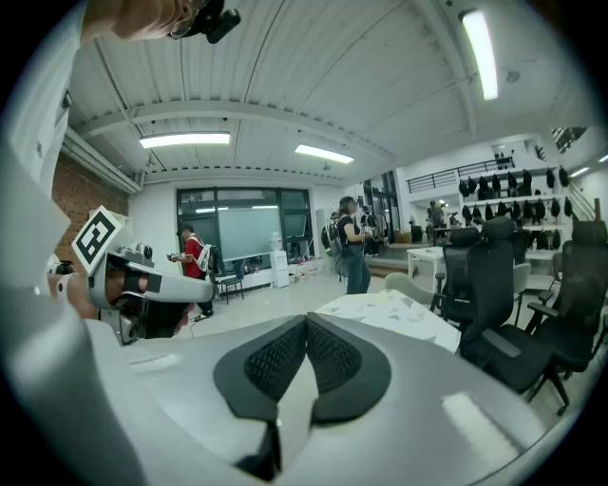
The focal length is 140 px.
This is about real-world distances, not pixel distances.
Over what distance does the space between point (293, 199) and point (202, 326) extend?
11.727 feet

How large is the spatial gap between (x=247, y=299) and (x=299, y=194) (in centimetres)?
311.2

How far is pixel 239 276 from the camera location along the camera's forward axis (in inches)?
107.16

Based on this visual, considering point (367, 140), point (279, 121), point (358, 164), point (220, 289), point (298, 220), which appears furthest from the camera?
point (298, 220)

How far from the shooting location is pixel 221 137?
4.607ft

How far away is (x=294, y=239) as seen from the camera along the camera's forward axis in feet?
13.101

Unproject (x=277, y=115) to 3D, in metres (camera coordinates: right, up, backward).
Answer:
(-0.367, 1.668, -1.490)

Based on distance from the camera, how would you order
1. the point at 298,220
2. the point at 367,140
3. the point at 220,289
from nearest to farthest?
the point at 367,140 < the point at 220,289 < the point at 298,220

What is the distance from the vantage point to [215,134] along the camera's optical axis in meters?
1.323

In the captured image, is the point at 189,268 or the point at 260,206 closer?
the point at 189,268

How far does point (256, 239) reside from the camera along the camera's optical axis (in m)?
3.505

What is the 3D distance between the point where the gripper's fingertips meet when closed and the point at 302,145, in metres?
2.363

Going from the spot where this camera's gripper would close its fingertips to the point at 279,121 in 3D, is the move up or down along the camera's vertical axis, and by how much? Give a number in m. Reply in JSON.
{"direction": "up", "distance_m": 1.656}

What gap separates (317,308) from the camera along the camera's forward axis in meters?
2.158

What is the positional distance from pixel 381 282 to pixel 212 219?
401.3cm

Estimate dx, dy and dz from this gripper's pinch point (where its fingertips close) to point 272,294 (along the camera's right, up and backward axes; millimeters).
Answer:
(-694, -1008, -2731)

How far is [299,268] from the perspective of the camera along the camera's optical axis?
3539 mm

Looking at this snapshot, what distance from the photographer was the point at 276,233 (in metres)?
3.219

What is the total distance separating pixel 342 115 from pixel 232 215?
3.042 m

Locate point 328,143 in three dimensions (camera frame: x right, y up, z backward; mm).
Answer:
(418, 1894, -2401)

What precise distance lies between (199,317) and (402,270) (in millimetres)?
4073

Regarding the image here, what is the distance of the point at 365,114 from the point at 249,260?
3729 millimetres

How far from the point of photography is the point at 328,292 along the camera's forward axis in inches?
105.76

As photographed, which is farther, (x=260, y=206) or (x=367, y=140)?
(x=260, y=206)

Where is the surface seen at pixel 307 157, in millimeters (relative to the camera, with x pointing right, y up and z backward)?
(25, 1876, -2850)

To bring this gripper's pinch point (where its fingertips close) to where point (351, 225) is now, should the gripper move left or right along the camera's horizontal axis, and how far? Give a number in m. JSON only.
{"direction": "right", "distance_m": 0.544}

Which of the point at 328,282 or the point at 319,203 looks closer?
the point at 328,282
